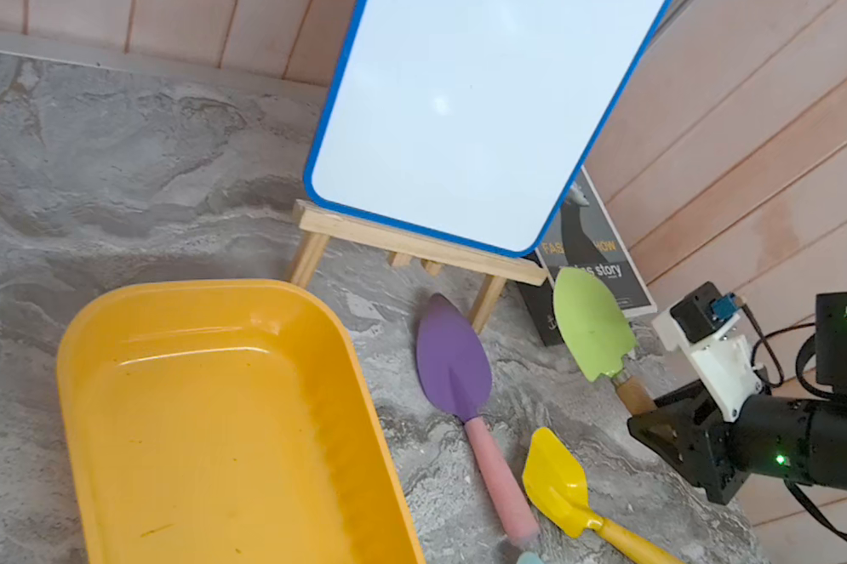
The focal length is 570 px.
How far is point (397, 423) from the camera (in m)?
0.457
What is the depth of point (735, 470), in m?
0.436
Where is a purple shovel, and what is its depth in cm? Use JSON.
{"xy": [451, 360], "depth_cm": 51.0}
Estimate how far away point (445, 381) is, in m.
0.498
